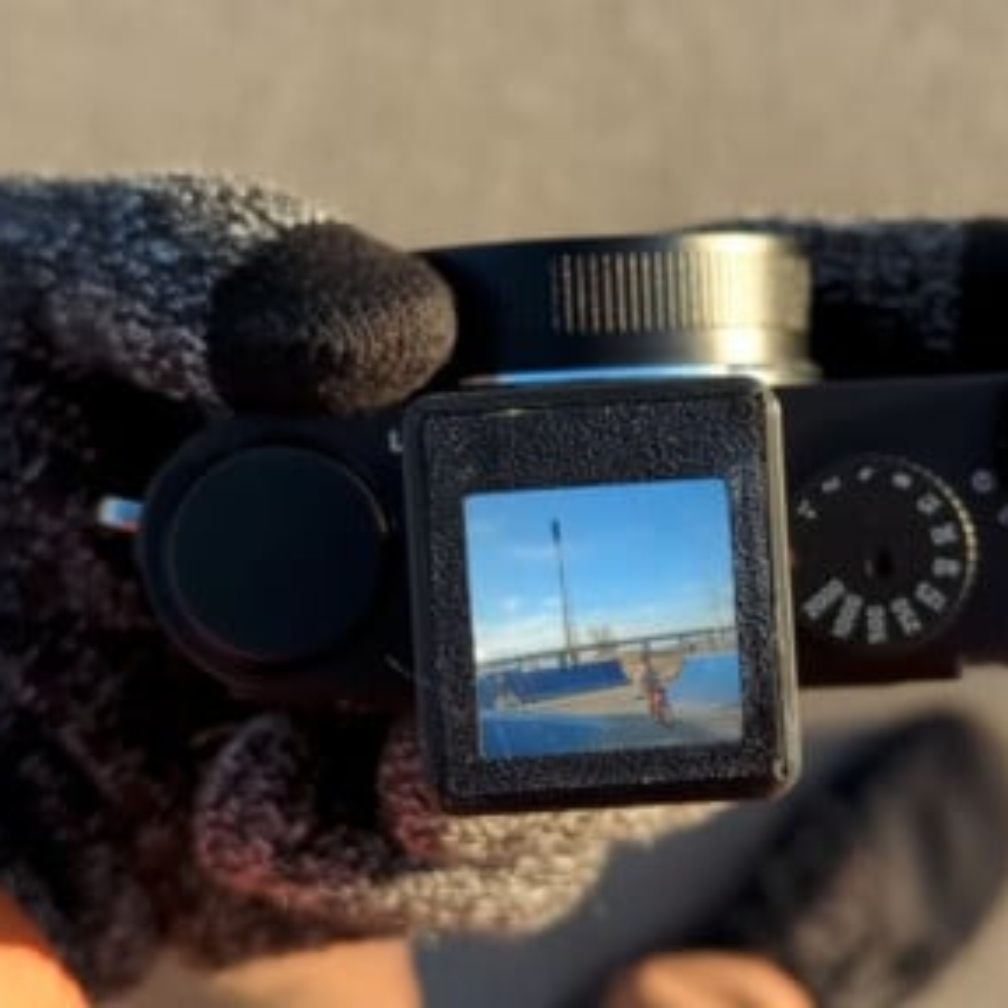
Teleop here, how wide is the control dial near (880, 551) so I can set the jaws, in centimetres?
2.0 cm.
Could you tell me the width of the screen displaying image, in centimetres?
2.6 cm.
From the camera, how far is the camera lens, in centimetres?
34.4 cm.
